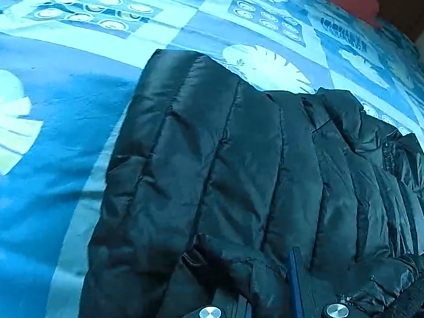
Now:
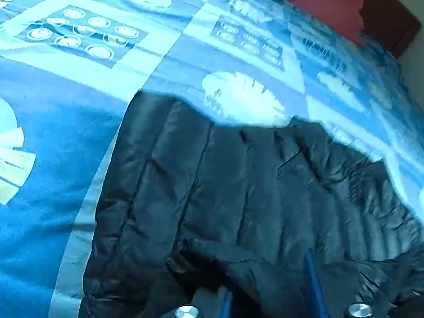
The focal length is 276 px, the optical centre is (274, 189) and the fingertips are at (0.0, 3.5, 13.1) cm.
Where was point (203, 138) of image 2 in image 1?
[230, 94]
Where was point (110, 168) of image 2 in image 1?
[125, 122]
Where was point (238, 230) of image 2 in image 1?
[273, 190]
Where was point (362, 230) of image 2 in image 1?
[402, 200]
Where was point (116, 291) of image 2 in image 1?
[129, 261]
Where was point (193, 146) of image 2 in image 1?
[220, 100]
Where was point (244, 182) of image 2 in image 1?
[277, 139]
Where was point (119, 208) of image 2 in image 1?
[135, 163]
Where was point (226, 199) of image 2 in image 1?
[258, 156]
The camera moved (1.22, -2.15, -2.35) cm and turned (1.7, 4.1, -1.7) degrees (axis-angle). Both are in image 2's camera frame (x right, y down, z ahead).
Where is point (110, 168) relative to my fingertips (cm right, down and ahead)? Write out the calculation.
In image 1: (125, 122)
Lens distortion: too large to triangulate
Depth by eye ~ 14.6 cm
Right of the camera ~ -9.9 cm
Down from the camera ~ -1.3 cm
Offset = (right, down, depth) - fingertips = (-9.9, -1.3, 14.6) - (0.0, 3.5, 13.1) = (-9.9, -4.8, 1.5) cm
Is that point where the fingertips would close? no
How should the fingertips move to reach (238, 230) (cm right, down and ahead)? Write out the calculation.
In image 1: (273, 190)
Lens distortion: small
With the camera's turn undone = (273, 190) rotated by (-1.7, -4.1, 1.7) degrees = (253, 198)
Shift in y = 198 - 230 = -32 px
Pixels from centre = 198 - 189 = 9 px
Depth = (focal length * move down - pixels from centre * move ahead) / shift = (276 * (-2.15) - 9 * (-2.35)) / (-32) = (-593.4 - (-21.15)) / (-32) = -572.25 / (-32) = 17.9 cm
Right of the camera = (x - centre x) * depth / focal length = (238 - 274) * 17.9 / 276 = -2.3 cm
Down from the camera = (y - centre y) * depth / focal length = (230 - 189) * 17.9 / 276 = 2.7 cm
Offset = (right, down, depth) - fingertips = (-2.3, 2.7, 17.9) - (0.0, 3.5, 13.1) = (-2.3, -0.8, 4.8) cm
Is that point where the fingertips would close? no
